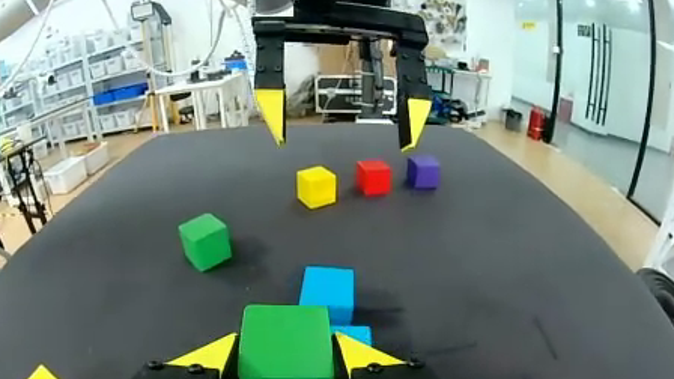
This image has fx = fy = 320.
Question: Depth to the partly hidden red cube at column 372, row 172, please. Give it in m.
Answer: 0.329 meters.

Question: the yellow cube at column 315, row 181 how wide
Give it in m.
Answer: That'd be about 0.040 meters.

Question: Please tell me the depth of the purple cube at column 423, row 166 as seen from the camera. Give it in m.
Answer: 0.338 meters.

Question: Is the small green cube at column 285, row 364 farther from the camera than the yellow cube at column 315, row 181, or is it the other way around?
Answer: the yellow cube

